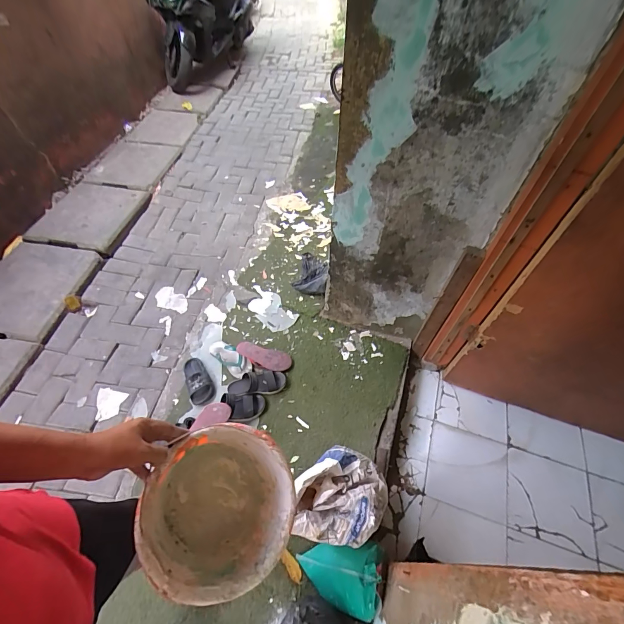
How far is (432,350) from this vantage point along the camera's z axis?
4.917 feet

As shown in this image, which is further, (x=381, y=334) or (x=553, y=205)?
(x=381, y=334)

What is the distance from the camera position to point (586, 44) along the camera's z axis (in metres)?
0.685

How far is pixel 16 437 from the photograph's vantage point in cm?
38.7

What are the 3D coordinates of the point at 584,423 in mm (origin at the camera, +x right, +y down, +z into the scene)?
(1203, 493, 1463)

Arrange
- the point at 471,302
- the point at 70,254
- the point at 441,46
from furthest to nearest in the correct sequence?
the point at 70,254
the point at 471,302
the point at 441,46

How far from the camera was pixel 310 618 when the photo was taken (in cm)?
89.4

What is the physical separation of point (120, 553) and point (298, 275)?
57.14 inches

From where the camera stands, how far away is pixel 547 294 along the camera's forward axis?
1010 millimetres

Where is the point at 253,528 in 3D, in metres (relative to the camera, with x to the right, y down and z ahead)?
(-0.111, 0.409, 0.627)

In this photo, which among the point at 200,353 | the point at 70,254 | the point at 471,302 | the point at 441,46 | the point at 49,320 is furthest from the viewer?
the point at 70,254

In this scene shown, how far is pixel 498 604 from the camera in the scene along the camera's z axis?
40.7 centimetres

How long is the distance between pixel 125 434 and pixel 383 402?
1.115m

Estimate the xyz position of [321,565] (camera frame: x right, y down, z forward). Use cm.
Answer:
(3.0, 78.4, 102.7)

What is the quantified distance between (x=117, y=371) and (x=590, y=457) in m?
2.137

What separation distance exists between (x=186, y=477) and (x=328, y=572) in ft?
2.140

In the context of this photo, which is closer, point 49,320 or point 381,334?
point 381,334

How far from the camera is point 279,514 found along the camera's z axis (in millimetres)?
589

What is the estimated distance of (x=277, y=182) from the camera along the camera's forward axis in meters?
2.706

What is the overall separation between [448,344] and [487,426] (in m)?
0.414

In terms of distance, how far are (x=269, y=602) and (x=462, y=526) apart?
2.337ft

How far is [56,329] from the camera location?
1.759 meters

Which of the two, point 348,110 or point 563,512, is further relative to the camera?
point 563,512
